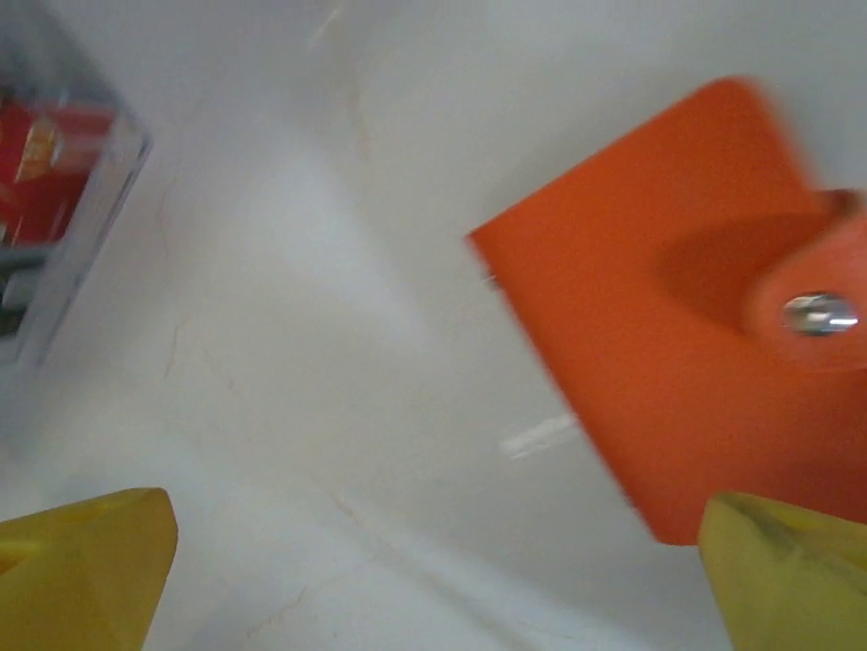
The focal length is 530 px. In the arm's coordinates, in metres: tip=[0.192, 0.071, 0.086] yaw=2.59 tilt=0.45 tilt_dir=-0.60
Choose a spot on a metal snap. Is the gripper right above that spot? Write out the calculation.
Metal snap: at (816, 316)
Spot straight below the gripper: (538, 360)
Gap right in the picture ~ 0.056 m
Gap up in the picture ~ 0.027 m
Picture right, in the arm's axes = (cos(yaw), sin(yaw)) = (cos(2.59), sin(2.59)) = (-0.852, 0.524)
Picture up, in the arm's axes = (-sin(yaw), cos(yaw)) = (-0.524, -0.852)
Move = gap right * picture right + gap up * picture up = 0.056 * (-0.852, 0.524) + 0.027 * (-0.524, -0.852) = (-0.062, 0.006) m
New position = tip + move = (0.192, 0.071) + (-0.062, 0.006) = (0.130, 0.077) m
Length of the move = sqrt((-0.062)**2 + 0.006**2) = 0.062 m
Lined up (within 0.02 m)? 0.062 >= 0.02, so no
